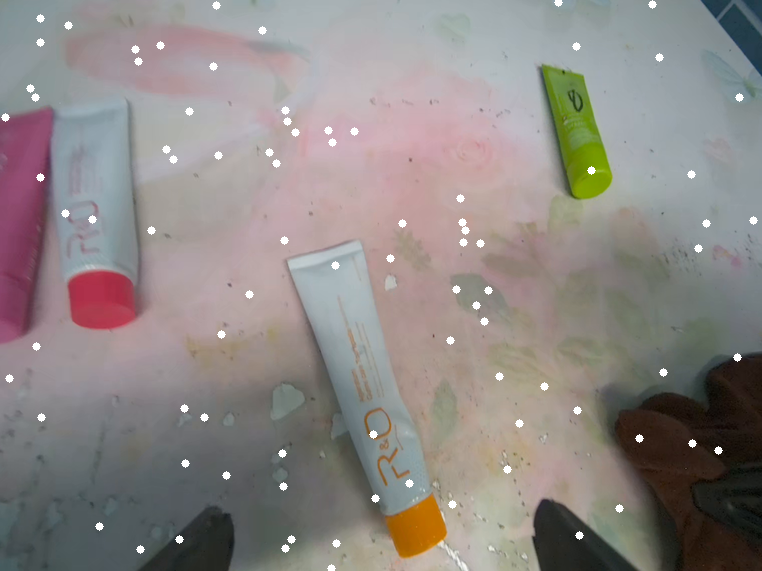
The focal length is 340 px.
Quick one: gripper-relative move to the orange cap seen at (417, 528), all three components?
right by 0.017 m, down by 0.078 m and forward by 0.043 m

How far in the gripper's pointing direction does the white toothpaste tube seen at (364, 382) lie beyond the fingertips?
0.103 m

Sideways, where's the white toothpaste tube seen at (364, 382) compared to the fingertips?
left by 0.012 m

